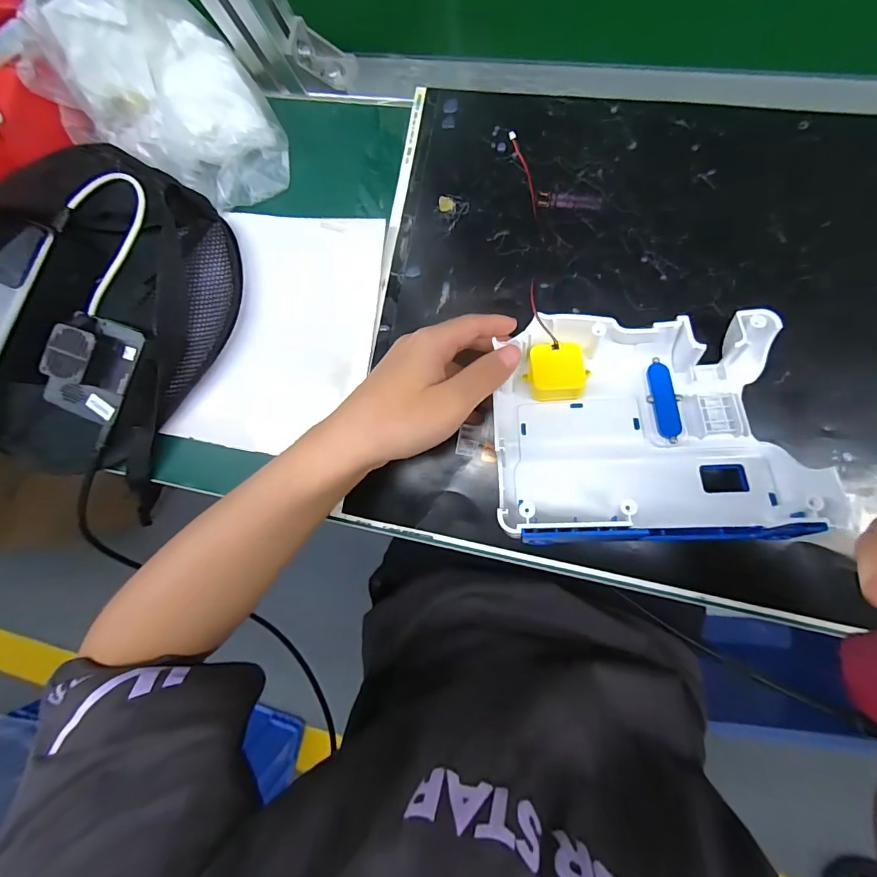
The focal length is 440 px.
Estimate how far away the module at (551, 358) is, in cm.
32.6
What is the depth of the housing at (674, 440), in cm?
28.0
